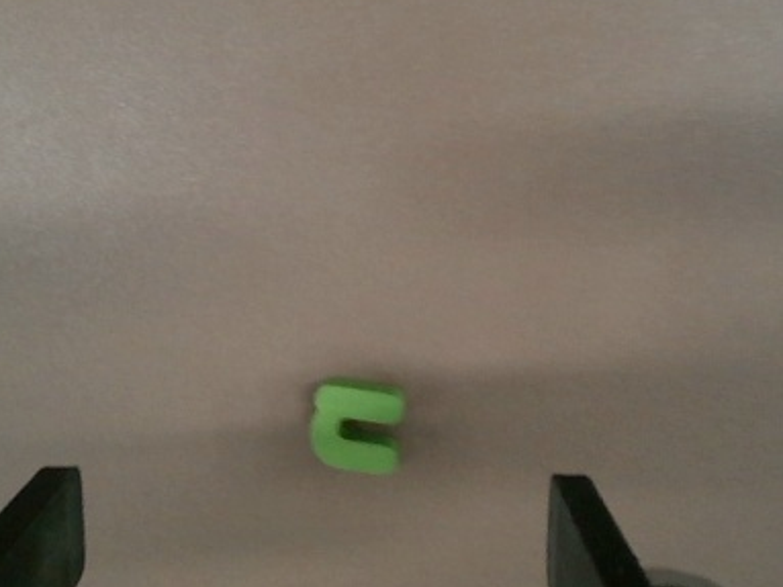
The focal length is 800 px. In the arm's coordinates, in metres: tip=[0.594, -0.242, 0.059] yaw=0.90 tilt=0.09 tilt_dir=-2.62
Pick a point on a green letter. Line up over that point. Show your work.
Green letter: at (358, 436)
Going straight down, the gripper lands at: (347, 420)
Offset right in the image ~ 0.003 m
Offset up in the image ~ -0.005 m
Image right, in the arm's axes = (cos(yaw), sin(yaw)) = (cos(0.90), sin(0.90)) = (0.622, 0.783)
Image up, in the arm's axes = (-sin(yaw), cos(yaw)) = (-0.783, 0.622)
Move = offset right * image right + offset up * image up = 0.003 * (0.622, 0.783) + (-0.005) * (-0.783, 0.622) = (0.006, -0.001) m
Target = tip + move = (0.594, -0.242) + (0.006, -0.001) = (0.600, -0.243) m
Length of the move = sqrt(0.006**2 + (-0.001)**2) = 0.006 m
Already lined up (within 0.02 m)? 0.006 < 0.02, so yes
